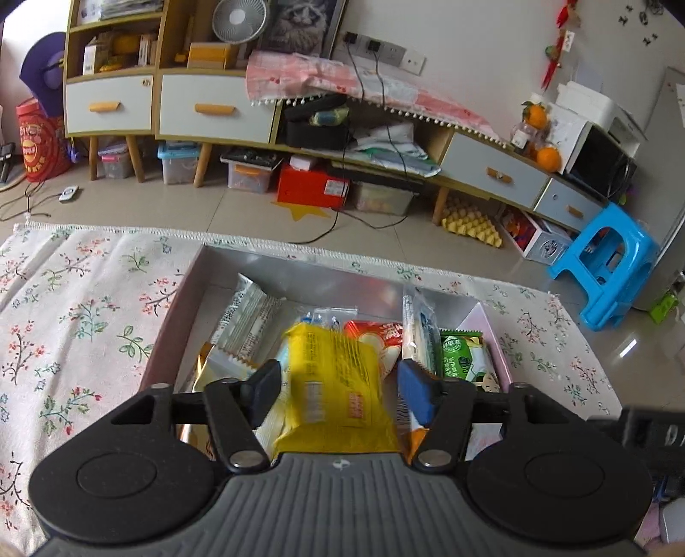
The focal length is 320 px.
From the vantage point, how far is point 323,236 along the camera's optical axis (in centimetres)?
93.1

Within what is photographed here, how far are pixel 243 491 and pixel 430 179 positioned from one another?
1.06 meters

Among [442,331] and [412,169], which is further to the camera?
[412,169]

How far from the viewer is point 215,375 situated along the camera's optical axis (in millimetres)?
149

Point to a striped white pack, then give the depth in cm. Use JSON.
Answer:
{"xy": [250, 321], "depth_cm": 20.8}

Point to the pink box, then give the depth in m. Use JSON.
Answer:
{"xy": [167, 325], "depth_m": 0.169}

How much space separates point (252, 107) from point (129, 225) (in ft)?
1.60

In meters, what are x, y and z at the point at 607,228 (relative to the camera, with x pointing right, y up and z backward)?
(1.231, 0.292, -1.058)

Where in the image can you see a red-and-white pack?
[379, 342]

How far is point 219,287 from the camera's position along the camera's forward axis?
24.3 centimetres

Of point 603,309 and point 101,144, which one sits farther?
point 603,309

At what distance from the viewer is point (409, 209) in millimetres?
1178

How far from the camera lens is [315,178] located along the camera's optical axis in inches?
37.59

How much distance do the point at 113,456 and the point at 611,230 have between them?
1.72 meters

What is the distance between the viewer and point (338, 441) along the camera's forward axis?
0.425 feet

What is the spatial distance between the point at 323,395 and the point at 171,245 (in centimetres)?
22.6

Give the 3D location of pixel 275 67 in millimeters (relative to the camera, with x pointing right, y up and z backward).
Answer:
(-181, 631, -725)

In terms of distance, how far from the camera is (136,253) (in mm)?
254

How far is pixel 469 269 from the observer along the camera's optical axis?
3.330 ft

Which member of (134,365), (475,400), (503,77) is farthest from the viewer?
(503,77)
